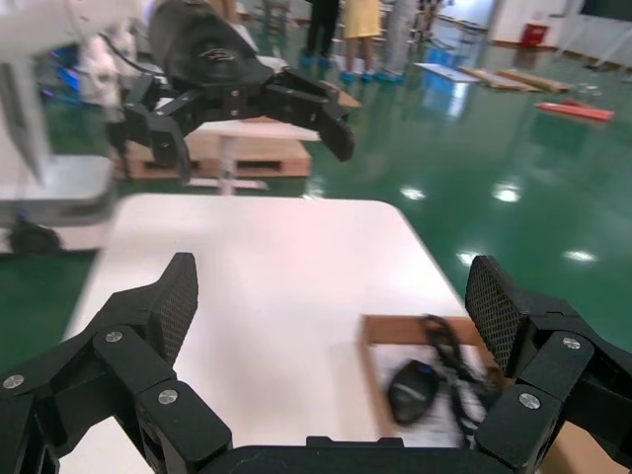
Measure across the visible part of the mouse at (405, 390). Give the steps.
True span ≈ 5.5 cm
Opposite edges: (389, 381), (432, 405)
Apparent span = √((432 - 389)² + (405 - 381)²) = 49 px
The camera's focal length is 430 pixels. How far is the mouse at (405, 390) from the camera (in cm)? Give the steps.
Depth = focal length × true span / apparent span = 430 × 5.5 / 49 = 48.3 cm
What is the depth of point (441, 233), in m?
2.272
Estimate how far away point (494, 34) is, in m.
5.936
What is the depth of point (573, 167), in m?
3.043
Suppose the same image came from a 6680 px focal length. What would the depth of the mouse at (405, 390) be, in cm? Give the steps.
Depth = focal length × true span / apparent span = 6680 × 5.5 / 49 = 749.8 cm
